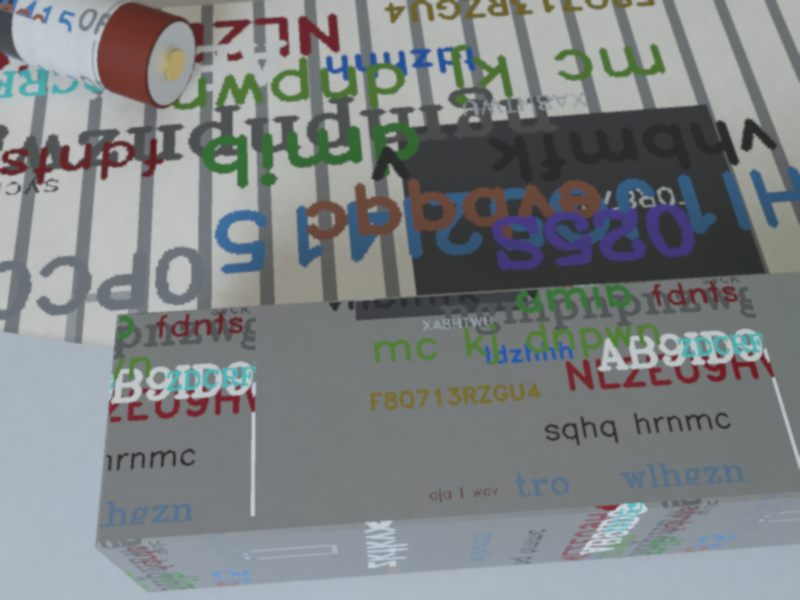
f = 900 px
Prompt: Point 13,447 vs the battery at 103,45, which is nearer the lens? Tell me briefly.
Response: The nearer one is point 13,447.

Prompt: Please give distance of point 441,132 from the battery at 103,45. A rough figure will do. Tell me briefly.
Response: roughly 0.09 metres

Prompt: Less than 0.4 metres between the lens and point 417,218? Return a boolean.
Response: true

Prompt: Point 247,582 or point 470,466, which one's closer? Tell me briefly.
Response: Point 470,466, I think.

Prompt: Give the depth of point 675,436 relative to the camera. A rough figure will do. Tell me briefly.
Response: Its depth is about 0.17 metres.

Prompt: Straight-line distance, point 675,436 to point 247,582? A rough figure will do. Tell me briefly.
Response: It comes to 0.09 metres.

